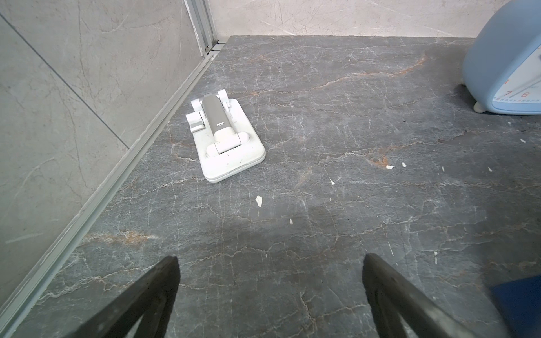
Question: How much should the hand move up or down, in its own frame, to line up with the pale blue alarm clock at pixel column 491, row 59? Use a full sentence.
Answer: The gripper's vertical error to the pale blue alarm clock at pixel column 491, row 59, expressed in its own frame, is 8.8 centimetres up.

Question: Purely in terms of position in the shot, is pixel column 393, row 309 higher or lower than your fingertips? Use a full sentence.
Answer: Pixel column 393, row 309 is lower in the shot.

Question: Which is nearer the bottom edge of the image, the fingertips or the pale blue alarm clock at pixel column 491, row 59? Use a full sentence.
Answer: The fingertips are nearer the bottom of the image than the pale blue alarm clock at pixel column 491, row 59.

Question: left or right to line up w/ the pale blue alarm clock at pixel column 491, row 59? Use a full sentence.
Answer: The lateral correction needed for the pale blue alarm clock at pixel column 491, row 59 is to the right.

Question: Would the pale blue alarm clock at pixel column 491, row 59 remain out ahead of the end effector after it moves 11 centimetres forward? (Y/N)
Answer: Y

